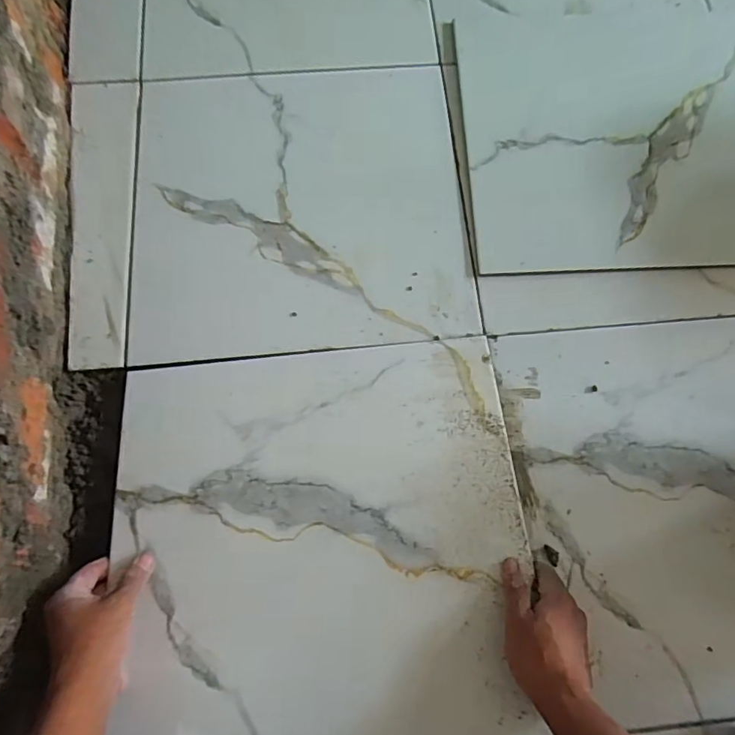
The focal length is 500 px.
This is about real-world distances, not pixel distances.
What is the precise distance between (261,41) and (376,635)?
0.77m

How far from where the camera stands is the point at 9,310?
49.9 centimetres

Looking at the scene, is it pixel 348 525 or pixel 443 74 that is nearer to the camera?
pixel 348 525

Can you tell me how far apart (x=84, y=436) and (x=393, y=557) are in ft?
1.15

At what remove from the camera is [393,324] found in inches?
22.79

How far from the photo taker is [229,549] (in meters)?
0.48

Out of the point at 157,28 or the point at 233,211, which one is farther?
the point at 157,28

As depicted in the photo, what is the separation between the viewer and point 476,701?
0.42 metres

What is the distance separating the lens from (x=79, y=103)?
695mm

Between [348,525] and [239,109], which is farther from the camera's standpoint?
[239,109]

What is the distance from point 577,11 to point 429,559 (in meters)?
0.79

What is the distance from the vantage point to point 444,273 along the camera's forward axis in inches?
23.53

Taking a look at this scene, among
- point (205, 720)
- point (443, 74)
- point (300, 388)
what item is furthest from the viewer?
point (443, 74)

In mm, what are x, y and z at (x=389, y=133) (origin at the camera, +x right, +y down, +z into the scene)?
(31, -304, 672)

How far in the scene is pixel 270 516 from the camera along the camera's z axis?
19.28 inches

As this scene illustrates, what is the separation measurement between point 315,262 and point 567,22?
52.2 cm

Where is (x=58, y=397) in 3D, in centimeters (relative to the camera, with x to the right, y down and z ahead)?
(-32.6, 3.3, 55.6)

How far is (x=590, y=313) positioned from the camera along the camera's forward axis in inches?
22.43

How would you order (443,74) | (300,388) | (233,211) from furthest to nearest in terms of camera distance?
(443,74) > (233,211) > (300,388)

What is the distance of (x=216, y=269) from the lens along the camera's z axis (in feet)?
1.99

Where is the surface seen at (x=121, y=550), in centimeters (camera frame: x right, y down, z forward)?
(-23.3, 17.5, 48.9)

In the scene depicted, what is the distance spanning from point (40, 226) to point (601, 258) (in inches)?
24.97

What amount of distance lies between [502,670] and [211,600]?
269mm
